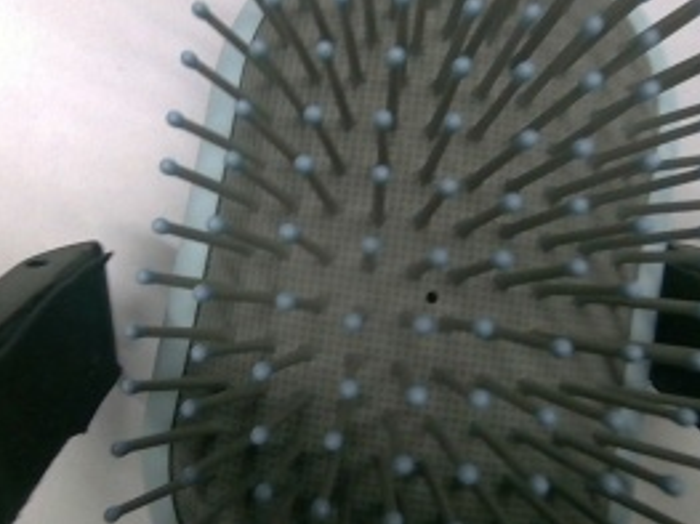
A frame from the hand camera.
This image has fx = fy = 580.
Is pixel (x=49, y=381) less than 30 mm away from where the picture was taken? (yes/no)
Answer:
no
Judge whether pixel (x=517, y=456) lies more than 160 mm away from the camera. (yes/no)
Answer:
no
Quick one: depth of pixel (x=304, y=333)?
Answer:
83 mm
Estimate how far from the lens pixel (x=272, y=198) is.
Answer:
85 mm
How far into the scene is pixel (x=240, y=426), counting from the camera?
Answer:
81 mm
Depth to pixel (x=57, y=312), please.
Answer:
69 mm
Checking: how far is pixel (x=589, y=453) from my camera right now?
Answer:
73 mm
